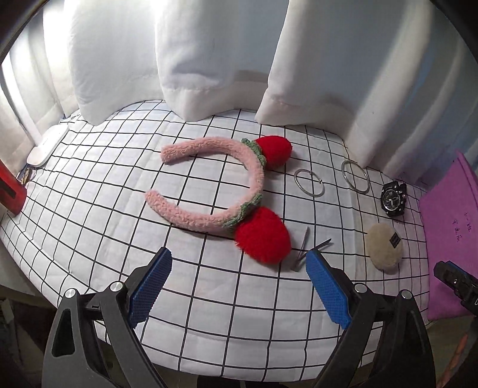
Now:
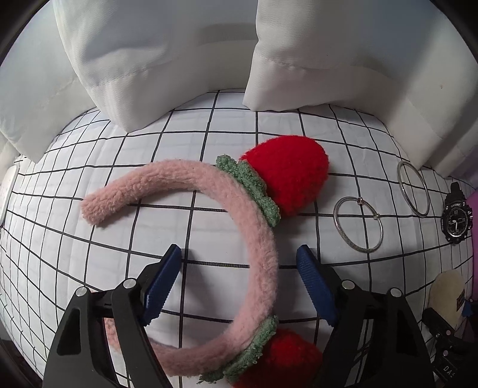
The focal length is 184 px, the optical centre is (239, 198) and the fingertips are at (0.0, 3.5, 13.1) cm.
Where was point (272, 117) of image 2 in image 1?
[269, 128]
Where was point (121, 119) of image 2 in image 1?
[184, 113]
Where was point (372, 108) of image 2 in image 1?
[334, 129]
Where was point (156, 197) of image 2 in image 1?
[205, 154]
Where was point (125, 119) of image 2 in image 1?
[187, 113]
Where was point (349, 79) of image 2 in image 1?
[317, 111]
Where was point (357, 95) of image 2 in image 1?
[323, 120]
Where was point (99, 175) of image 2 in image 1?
[166, 140]
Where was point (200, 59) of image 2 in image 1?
[234, 89]
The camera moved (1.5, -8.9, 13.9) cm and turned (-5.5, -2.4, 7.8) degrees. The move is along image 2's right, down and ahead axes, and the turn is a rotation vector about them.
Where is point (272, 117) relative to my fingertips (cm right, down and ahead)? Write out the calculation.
Match in image 1: (269, 128)
Lens distortion: too large to triangulate
Depth ≈ 17.6 cm
Right of the camera ≈ 3.4 cm
Down from the camera ≈ -8.5 cm
Offset = (right, down, depth) - fingertips = (3.4, -8.5, 17.6) - (0.0, 3.5, 13.1) = (3.4, -12.0, 4.5) cm
Between the fingers? no
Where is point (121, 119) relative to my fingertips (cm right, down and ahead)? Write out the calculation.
Match in image 1: (184, 113)
Lens distortion: too large to triangulate
Depth ≈ 15.6 cm
Right of the camera ≈ -12.8 cm
Down from the camera ≈ -8.6 cm
Offset = (right, down, depth) - fingertips = (-12.8, -8.6, 15.6) - (0.0, 3.5, 13.1) = (-12.8, -12.1, 2.5) cm
Between the fingers? no
